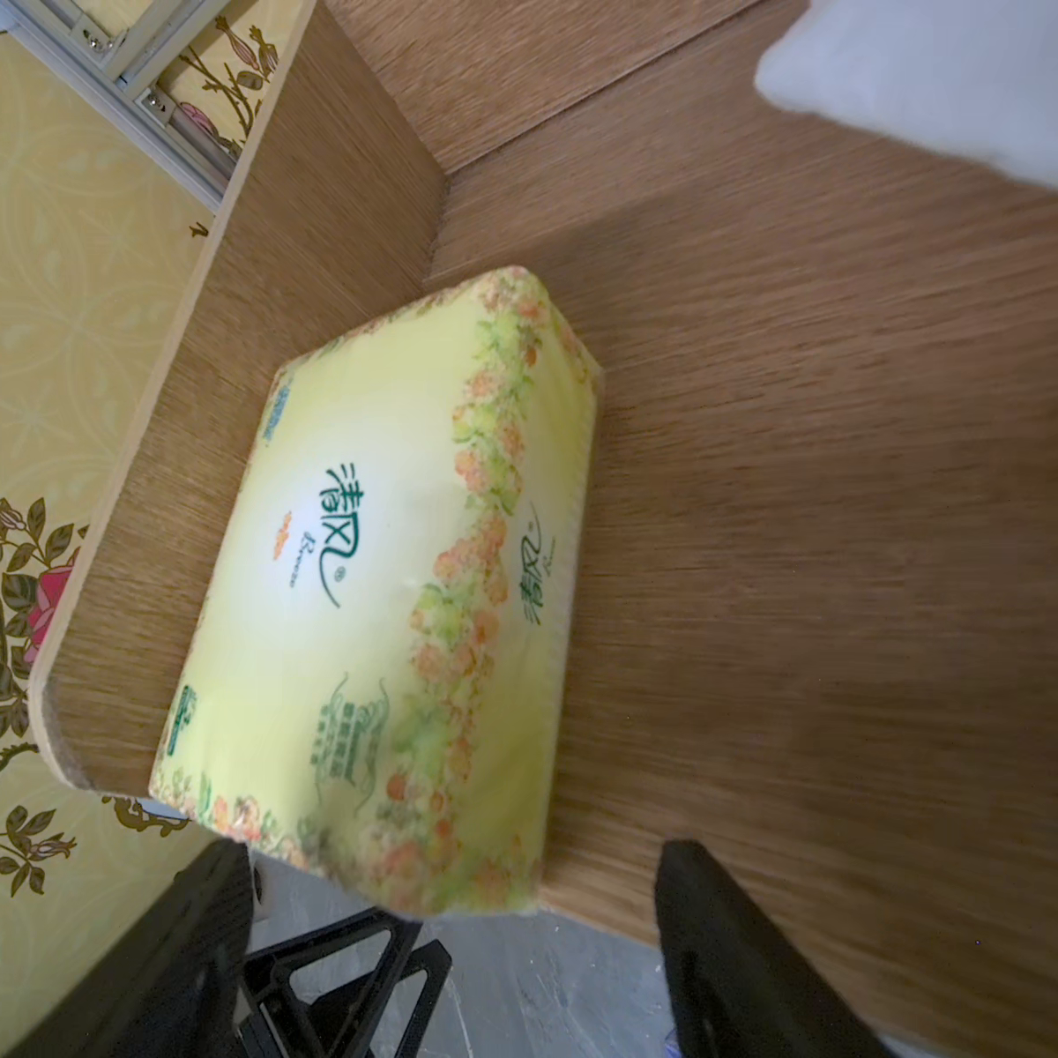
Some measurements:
Can the hand, opened 0.07 m, get around the pale yellow pack? (Y/N)
Answer: N
